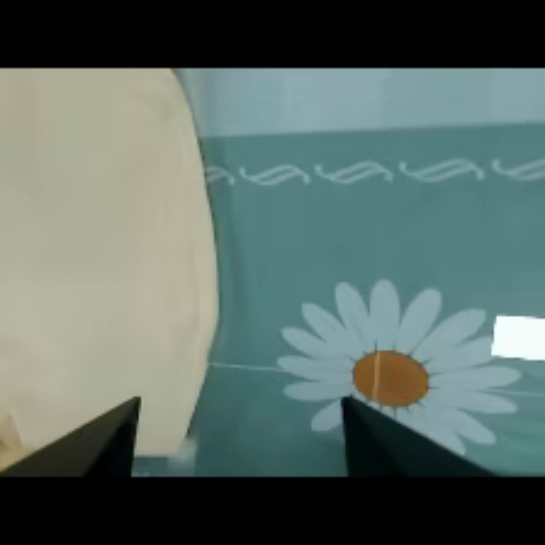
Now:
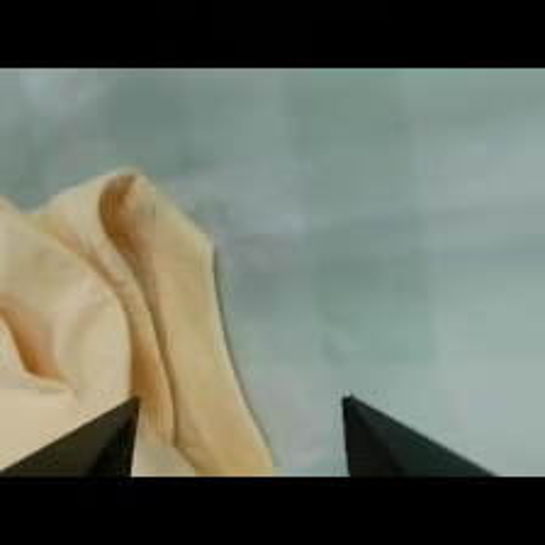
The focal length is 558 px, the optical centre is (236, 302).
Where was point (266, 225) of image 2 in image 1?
out of view
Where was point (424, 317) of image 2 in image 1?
out of view
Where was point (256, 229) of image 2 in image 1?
out of view
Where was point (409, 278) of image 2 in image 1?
out of view
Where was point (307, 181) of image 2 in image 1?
out of view
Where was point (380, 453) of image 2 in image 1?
on the gripper
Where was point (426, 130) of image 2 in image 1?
out of view
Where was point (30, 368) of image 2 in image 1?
out of view
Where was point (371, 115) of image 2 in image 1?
out of view
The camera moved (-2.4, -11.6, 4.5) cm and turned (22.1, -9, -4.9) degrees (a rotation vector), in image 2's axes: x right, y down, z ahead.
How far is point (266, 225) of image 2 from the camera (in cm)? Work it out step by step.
In image 1: out of view, so can't triangulate
Estimated depth ≈ 21.4 cm
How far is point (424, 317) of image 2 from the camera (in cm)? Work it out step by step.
In image 1: out of view, so can't triangulate
Estimated depth ≈ 19.4 cm
